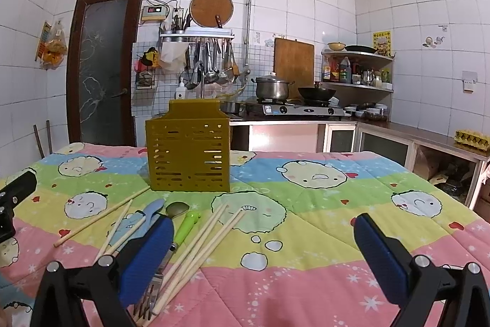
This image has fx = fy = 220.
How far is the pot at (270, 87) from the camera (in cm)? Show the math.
Physical span ≈ 17.1 cm
Edge pixels: (271, 99), (272, 75)
Apparent span = √((272 - 271)² + (99 - 75)²) = 24 px
Distance from the camera = focal length × physical span / apparent span = 220 × 17.1 / 24 = 156.8 cm
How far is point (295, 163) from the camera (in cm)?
51.3
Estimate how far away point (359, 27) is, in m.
2.063
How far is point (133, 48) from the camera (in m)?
1.354
